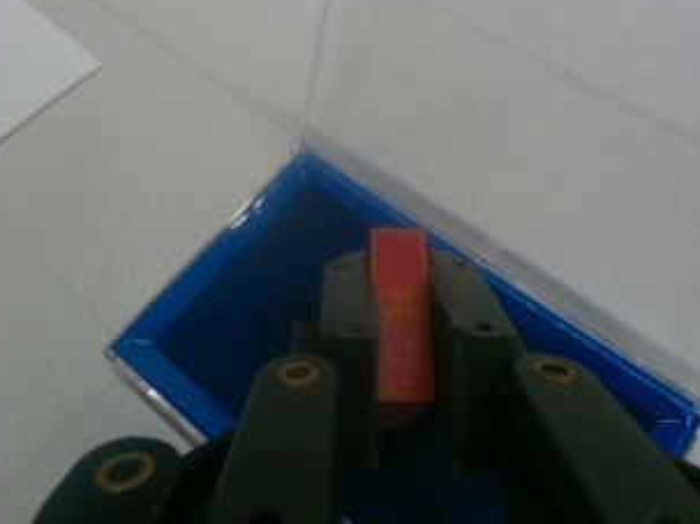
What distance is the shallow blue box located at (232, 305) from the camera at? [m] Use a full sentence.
From where the picture was taken, the shallow blue box located at (232, 305) is about 0.141 metres away.

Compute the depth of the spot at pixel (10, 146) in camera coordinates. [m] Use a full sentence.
The depth at the spot at pixel (10, 146) is 0.188 metres.

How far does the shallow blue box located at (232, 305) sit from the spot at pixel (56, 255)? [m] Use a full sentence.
The spot at pixel (56, 255) and the shallow blue box located at (232, 305) sit about 0.073 metres from each other.

